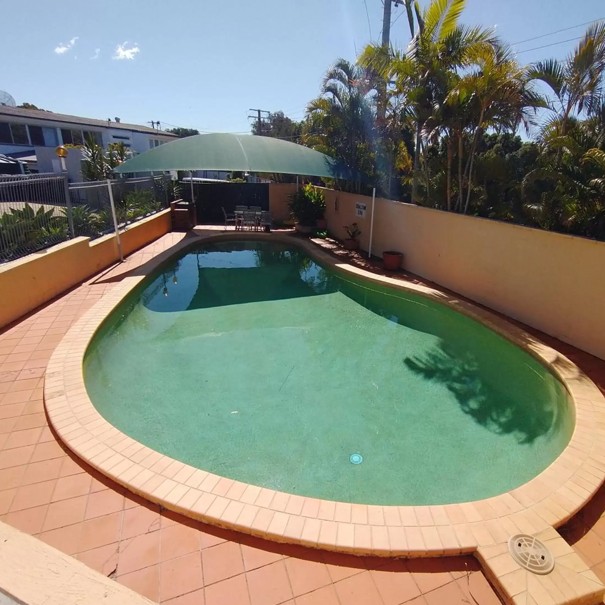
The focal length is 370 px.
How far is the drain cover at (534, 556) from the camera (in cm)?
271.7
